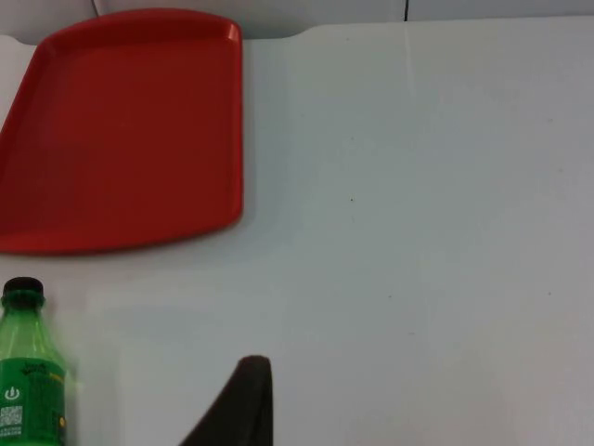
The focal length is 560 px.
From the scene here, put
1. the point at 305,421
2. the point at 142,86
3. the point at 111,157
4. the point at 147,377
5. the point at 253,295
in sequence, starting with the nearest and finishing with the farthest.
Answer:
the point at 305,421, the point at 147,377, the point at 253,295, the point at 111,157, the point at 142,86

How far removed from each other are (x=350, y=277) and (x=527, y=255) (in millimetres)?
149

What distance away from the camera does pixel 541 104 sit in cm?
60.0

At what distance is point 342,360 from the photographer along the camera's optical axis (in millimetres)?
425

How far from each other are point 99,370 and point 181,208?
16.8 centimetres

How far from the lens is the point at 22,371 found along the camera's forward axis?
378 mm

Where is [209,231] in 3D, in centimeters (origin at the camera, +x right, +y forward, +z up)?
(-7.9, 51.6, 0.7)

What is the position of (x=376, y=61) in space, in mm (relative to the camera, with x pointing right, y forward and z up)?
(95, 669, 209)

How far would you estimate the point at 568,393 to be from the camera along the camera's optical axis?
398 millimetres

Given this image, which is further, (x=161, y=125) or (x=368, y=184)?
(x=161, y=125)

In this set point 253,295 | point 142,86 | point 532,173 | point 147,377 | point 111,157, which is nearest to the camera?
point 147,377

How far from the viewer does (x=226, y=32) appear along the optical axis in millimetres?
708

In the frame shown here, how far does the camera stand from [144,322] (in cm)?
45.8

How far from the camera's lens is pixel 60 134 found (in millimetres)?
615

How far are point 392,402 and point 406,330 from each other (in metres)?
0.060

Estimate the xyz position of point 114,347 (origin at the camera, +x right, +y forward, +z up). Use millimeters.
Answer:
(-142, 445, -85)

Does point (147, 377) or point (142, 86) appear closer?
point (147, 377)

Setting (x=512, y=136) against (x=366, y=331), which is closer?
(x=366, y=331)

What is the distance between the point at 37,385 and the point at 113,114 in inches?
13.67

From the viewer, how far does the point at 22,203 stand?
551mm

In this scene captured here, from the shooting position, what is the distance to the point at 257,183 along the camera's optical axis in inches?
21.76

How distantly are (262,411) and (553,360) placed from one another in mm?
381

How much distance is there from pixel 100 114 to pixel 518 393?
50.4 centimetres
